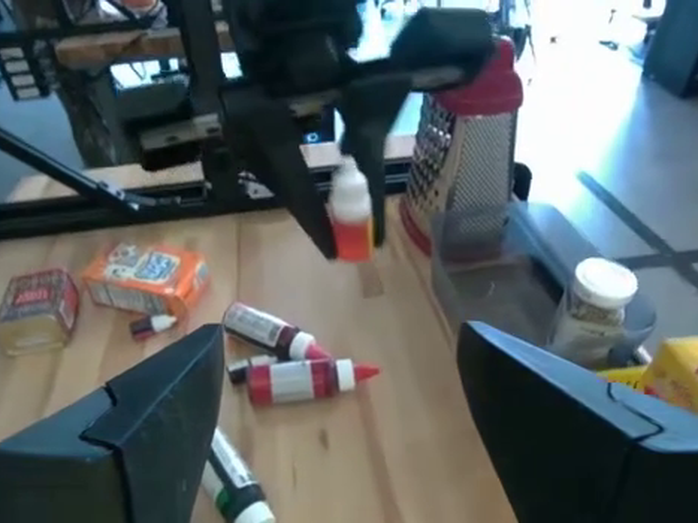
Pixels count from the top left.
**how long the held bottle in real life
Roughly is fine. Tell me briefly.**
Somewhere around 5 cm.

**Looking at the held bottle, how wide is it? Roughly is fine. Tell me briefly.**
Something like 2 cm.

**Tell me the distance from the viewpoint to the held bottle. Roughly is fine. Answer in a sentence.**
The held bottle sits about 21 cm away.

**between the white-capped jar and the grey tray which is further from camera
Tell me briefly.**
the grey tray

